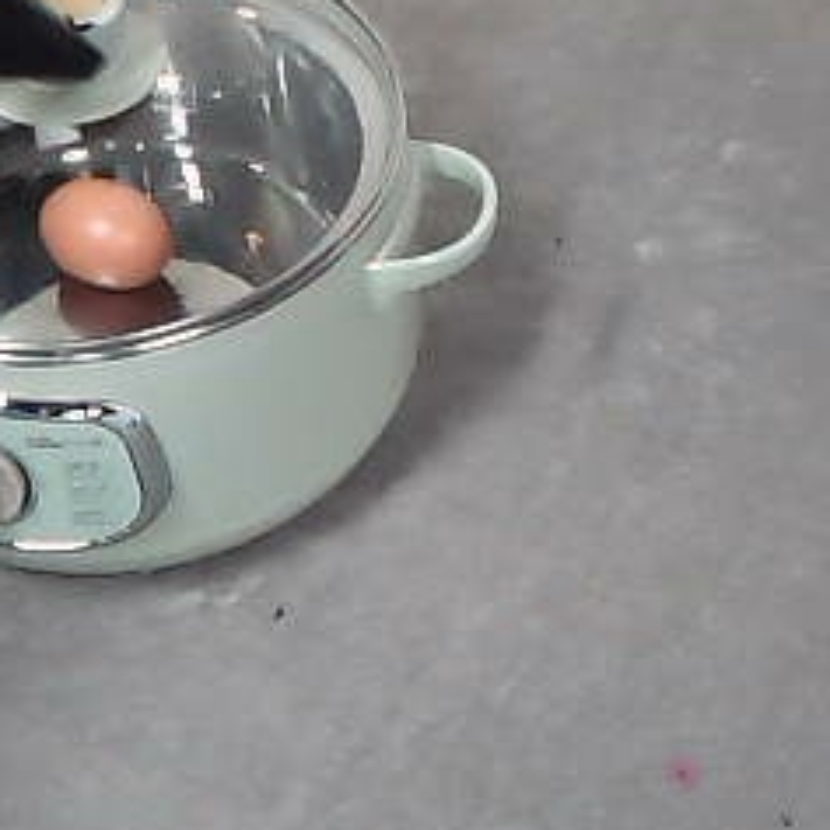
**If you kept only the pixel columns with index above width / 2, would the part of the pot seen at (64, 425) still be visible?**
No

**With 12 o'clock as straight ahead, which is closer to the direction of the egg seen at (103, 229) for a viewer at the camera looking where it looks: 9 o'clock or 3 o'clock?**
9 o'clock

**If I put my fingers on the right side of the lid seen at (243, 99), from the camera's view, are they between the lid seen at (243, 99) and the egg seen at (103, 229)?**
No

